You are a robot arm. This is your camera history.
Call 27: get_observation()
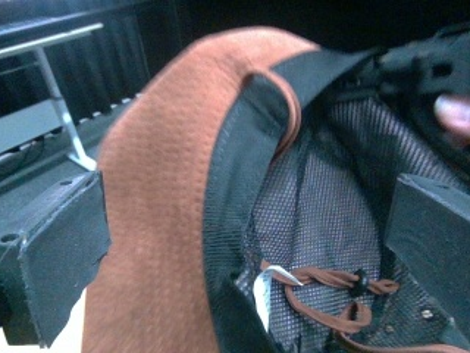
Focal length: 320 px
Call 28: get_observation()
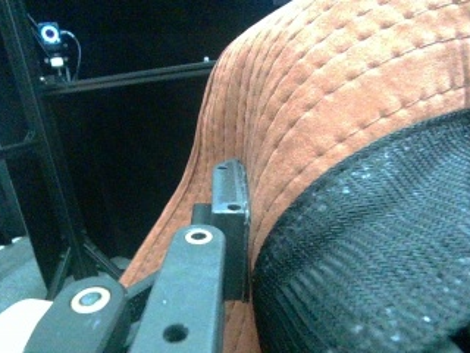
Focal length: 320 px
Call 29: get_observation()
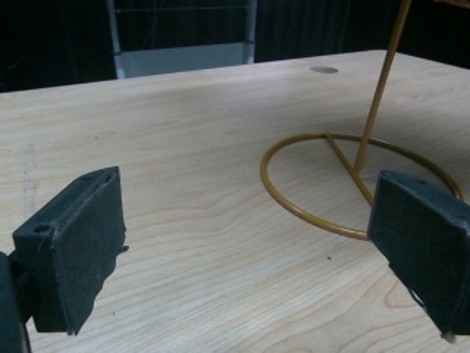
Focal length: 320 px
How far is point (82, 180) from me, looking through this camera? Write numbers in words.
Nine centimetres
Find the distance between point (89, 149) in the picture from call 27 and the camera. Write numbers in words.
One hundred ninety-three centimetres
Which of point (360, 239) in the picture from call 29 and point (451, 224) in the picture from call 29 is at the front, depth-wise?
Point (451, 224) in the picture from call 29
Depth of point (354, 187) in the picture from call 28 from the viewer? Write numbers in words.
Seven centimetres
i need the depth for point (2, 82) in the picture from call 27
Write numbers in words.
One hundred sixty-six centimetres
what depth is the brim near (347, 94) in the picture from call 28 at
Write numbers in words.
Eight centimetres
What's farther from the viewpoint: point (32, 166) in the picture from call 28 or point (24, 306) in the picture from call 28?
Point (32, 166) in the picture from call 28
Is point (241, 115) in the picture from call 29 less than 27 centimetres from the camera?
No
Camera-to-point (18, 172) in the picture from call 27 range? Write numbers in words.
One hundred seventy-eight centimetres
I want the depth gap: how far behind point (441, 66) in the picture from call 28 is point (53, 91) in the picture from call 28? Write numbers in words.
One hundred twelve centimetres
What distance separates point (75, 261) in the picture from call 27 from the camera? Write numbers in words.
Eight centimetres
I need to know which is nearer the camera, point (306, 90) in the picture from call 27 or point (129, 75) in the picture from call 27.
Point (306, 90) in the picture from call 27
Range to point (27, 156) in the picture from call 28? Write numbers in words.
One hundred twenty-eight centimetres
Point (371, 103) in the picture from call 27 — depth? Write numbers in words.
Nineteen centimetres
